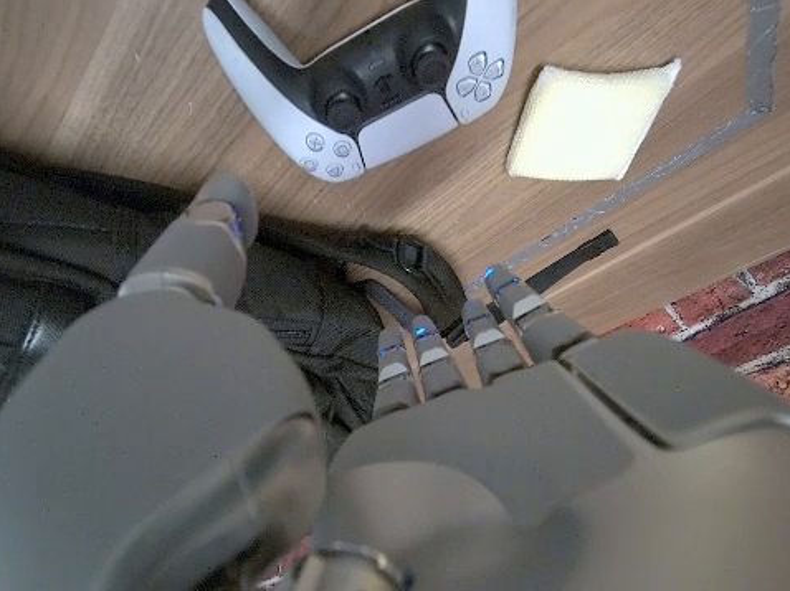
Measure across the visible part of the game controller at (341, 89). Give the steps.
True size ≈ 14.8 cm
Opposite edges: (237, 89), (503, 89)
Size in pixels = 503 − 237 = 266 px
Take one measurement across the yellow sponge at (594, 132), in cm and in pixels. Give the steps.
True size ≈ 7.6 cm
Opposite edges: (594, 73), (594, 179)
Size in pixels = 179 − 73 = 106 px
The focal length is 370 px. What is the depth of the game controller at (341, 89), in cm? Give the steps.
Distance = focal length × true size / size in pixels = 370 × 14.8 / 266 = 20.6 cm
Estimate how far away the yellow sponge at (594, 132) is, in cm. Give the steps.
Distance = focal length × true size / size in pixels = 370 × 7.6 / 106 = 26.5 cm
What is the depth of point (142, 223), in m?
0.218
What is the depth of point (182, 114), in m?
0.238
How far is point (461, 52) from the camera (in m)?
0.190
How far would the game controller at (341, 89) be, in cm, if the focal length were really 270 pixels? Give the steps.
Distance = focal length × true size / size in pixels = 270 × 14.8 / 266 = 15.0 cm
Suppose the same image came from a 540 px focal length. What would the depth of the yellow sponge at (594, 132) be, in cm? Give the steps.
Distance = focal length × true size / size in pixels = 540 × 7.6 / 106 = 38.7 cm
